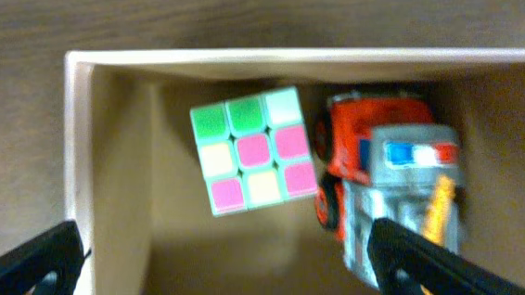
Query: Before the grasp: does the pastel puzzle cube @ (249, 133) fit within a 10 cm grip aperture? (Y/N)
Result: Y
